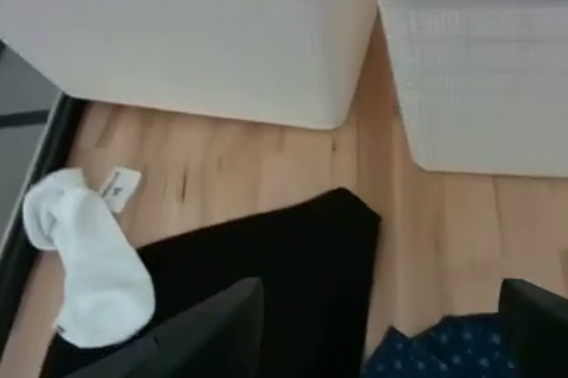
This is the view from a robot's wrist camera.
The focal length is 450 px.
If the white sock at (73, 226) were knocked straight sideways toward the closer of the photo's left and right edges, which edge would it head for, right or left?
left

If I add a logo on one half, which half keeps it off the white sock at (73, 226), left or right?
right

